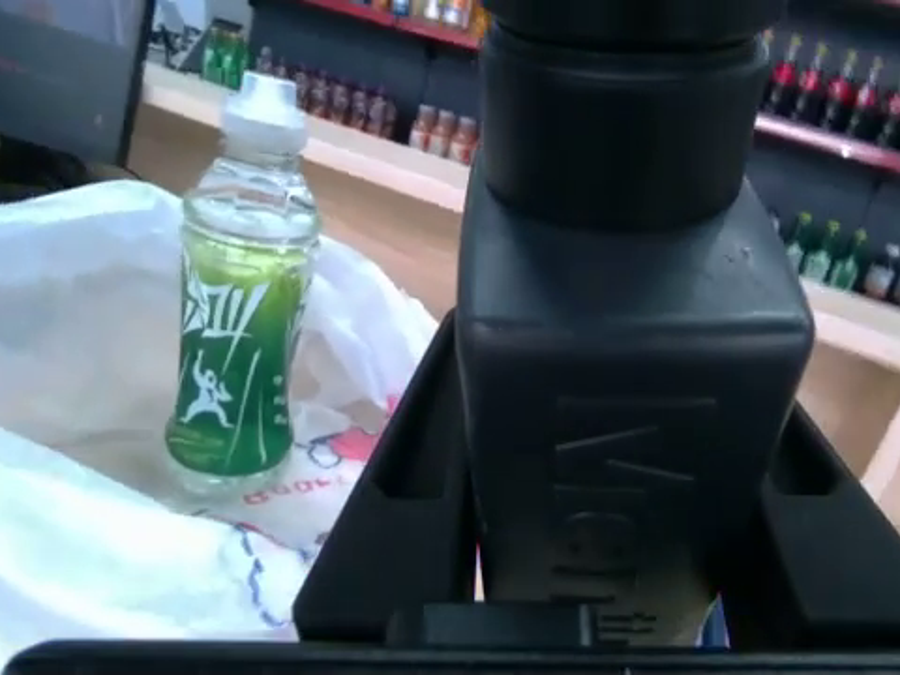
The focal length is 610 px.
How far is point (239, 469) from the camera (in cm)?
35.5
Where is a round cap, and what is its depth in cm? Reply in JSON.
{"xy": [263, 115], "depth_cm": 29.4}
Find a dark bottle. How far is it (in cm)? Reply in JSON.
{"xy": [840, 90], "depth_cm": 185.6}
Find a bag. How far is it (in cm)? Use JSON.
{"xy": [87, 555], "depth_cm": 25.2}
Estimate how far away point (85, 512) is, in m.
0.262
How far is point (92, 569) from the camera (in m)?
0.250
